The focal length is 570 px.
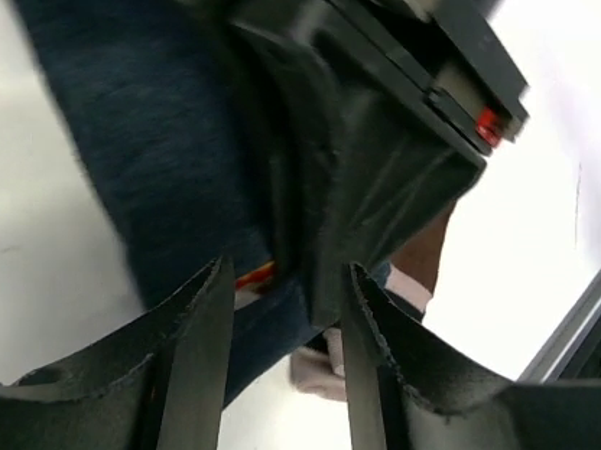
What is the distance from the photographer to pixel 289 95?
0.140 metres

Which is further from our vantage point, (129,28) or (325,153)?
(129,28)

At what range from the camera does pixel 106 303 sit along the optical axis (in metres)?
0.181

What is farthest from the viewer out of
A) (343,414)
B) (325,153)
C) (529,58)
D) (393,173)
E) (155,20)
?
(529,58)

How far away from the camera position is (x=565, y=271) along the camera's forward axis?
40.0cm

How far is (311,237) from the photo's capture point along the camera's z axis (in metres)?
0.172

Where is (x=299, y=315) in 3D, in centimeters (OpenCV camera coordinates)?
(0.0, 3.0, 19.2)

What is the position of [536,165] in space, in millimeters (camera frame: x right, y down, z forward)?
(162, -41, 382)

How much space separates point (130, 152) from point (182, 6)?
61 millimetres

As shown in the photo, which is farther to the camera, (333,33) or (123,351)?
(333,33)

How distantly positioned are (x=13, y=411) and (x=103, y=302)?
0.145 metres

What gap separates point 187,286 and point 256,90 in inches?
2.49

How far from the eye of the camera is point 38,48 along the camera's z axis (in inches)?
6.60

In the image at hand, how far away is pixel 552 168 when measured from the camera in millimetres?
399

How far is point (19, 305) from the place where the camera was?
6.48 inches

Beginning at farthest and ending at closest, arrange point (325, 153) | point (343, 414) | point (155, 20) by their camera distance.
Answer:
point (343, 414) > point (155, 20) > point (325, 153)

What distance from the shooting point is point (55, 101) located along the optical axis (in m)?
0.174

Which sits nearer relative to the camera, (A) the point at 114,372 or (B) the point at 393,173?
(A) the point at 114,372

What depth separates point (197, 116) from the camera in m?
0.197

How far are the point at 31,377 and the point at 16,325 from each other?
0.326ft

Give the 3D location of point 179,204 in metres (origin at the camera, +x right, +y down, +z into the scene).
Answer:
(-0.041, -0.007, 0.194)

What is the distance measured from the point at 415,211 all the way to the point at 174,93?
0.091m

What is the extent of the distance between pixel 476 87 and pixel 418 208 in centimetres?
4.6
